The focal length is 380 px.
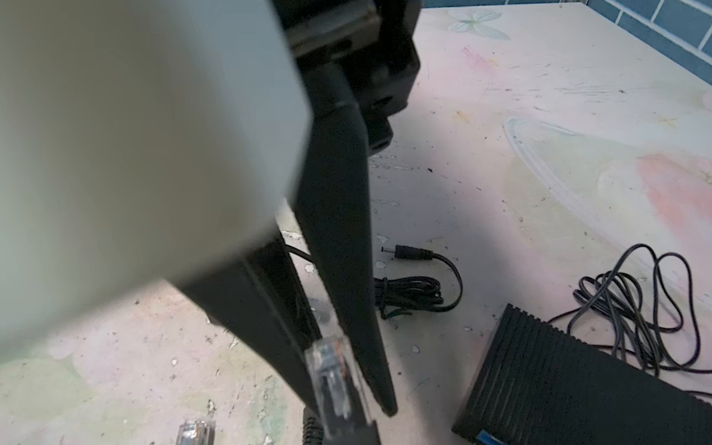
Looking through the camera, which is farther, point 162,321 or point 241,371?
point 162,321

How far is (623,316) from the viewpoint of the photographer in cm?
23.4

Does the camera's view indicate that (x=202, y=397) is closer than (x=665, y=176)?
Yes

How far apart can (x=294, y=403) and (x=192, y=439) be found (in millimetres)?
50

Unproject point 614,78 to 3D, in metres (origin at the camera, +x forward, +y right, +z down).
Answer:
(0.462, 0.316, -0.162)

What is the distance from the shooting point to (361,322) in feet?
0.311

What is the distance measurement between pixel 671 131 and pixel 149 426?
0.510 meters

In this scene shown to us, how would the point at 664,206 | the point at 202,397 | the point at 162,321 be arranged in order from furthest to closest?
the point at 664,206
the point at 162,321
the point at 202,397

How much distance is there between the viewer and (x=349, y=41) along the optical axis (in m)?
0.092

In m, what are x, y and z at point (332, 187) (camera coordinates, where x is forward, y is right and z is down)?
(0.086, -0.005, -0.007)

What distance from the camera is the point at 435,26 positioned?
562 mm

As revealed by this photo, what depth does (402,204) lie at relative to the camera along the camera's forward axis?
0.301 m

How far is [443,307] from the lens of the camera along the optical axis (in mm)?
232

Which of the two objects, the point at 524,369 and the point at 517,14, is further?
the point at 517,14

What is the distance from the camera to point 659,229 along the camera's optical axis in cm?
28.8

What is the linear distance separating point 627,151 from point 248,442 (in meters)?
0.398

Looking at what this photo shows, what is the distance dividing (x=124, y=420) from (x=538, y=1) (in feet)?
2.664

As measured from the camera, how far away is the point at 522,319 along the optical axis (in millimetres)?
197

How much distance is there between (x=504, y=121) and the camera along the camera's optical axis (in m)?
0.391

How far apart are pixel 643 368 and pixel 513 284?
0.084m

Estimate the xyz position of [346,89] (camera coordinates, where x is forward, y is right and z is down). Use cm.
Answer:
(8.5, -0.2, -2.6)

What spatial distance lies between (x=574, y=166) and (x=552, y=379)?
0.228 meters

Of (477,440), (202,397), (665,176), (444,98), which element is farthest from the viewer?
(444,98)
